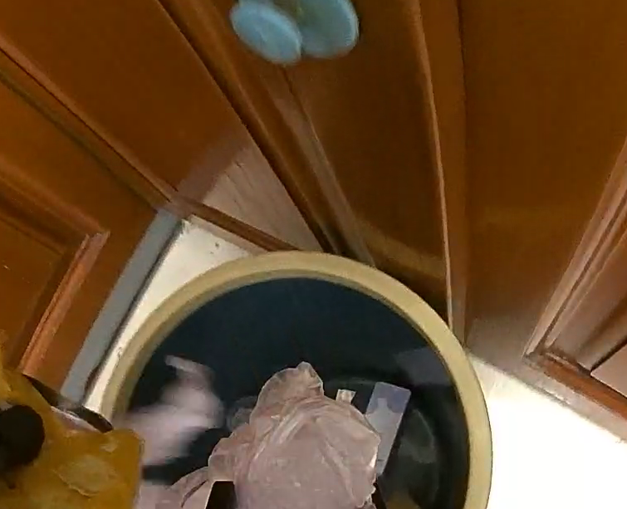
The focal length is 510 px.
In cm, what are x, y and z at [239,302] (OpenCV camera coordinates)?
(-4.7, 3.1, 33.2)

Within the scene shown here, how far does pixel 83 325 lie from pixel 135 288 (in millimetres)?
77

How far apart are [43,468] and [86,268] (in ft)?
1.390

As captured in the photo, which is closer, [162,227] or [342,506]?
[342,506]

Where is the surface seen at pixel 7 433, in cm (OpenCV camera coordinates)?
(-9.2, 4.9, 12.9)

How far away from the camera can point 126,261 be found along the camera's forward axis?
57.5 cm

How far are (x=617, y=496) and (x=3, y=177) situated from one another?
59.6 centimetres

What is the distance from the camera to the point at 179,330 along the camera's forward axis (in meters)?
0.325

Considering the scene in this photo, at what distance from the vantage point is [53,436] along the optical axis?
148mm

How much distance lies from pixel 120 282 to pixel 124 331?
0.058 meters

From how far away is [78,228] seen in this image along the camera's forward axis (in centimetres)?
49.9

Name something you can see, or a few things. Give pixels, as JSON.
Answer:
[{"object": "pale blue knob", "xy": [293, 16]}, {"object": "clear plastic bag", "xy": [297, 472]}, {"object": "wrapper", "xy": [56, 481]}]

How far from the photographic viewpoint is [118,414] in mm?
306

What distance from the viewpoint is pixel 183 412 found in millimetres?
350

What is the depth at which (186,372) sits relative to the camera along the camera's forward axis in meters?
0.343

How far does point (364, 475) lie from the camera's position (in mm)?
107
